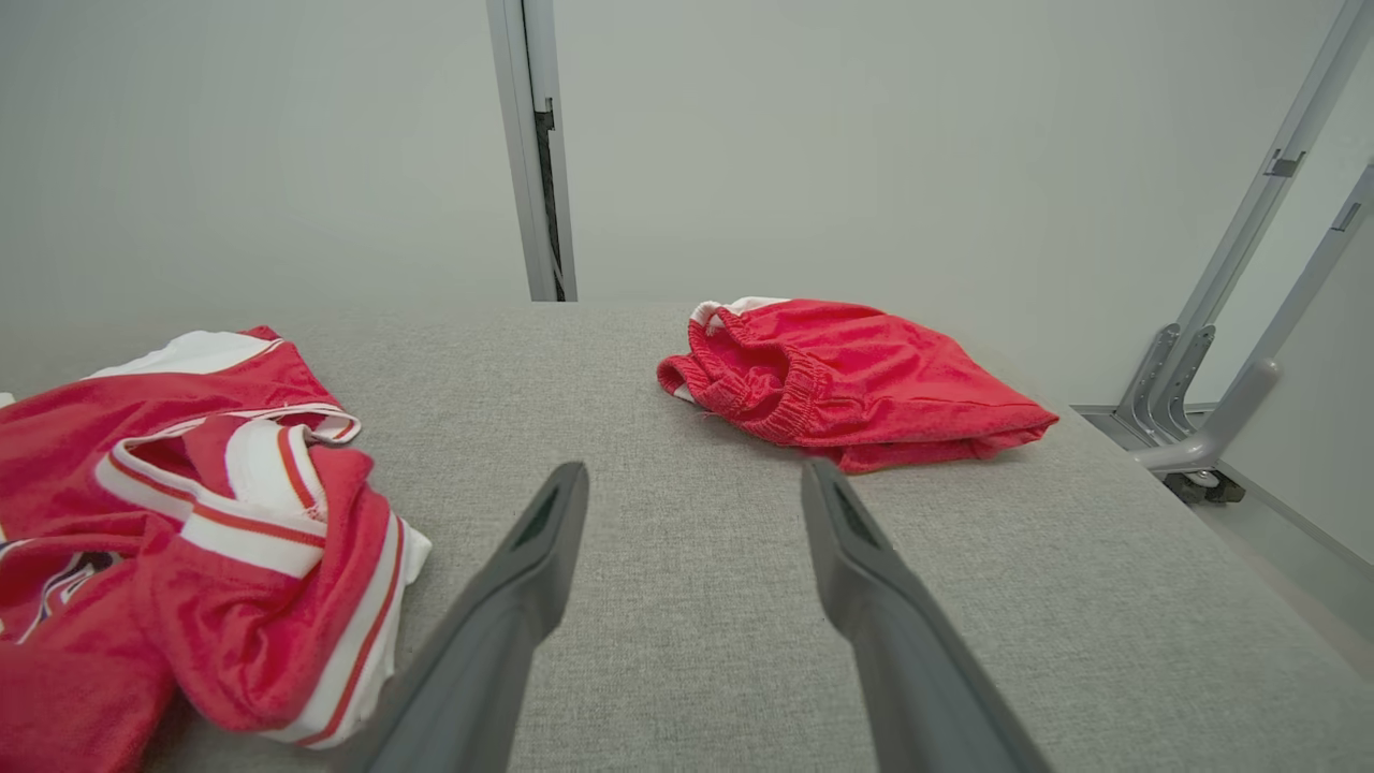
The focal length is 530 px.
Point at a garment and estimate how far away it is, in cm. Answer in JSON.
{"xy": [822, 374], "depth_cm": 26.1}
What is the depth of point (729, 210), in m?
0.58
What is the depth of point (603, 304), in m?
0.41
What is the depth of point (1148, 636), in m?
0.21
